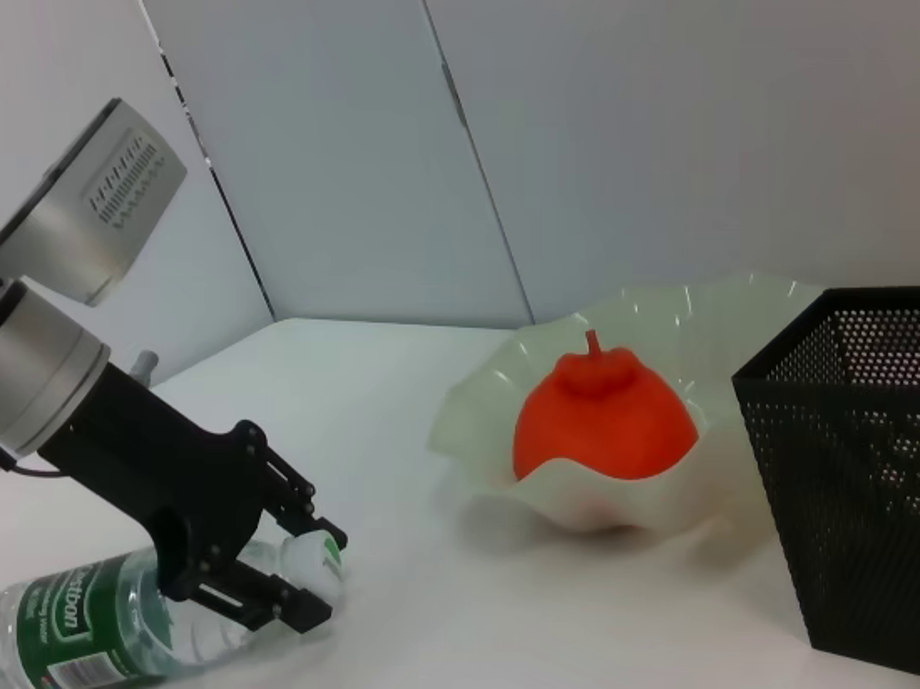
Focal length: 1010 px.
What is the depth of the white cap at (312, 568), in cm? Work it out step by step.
True size: about 2.9 cm
Opposite edges: (278, 568), (342, 568)
Size in pixels = 342 - 278 = 64 px
Depth = focal length * true size / size in pixels = 1010 * 2.9 / 64 = 45.8 cm
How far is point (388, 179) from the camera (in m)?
0.846
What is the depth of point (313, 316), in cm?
104.8
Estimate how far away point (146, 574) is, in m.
0.464
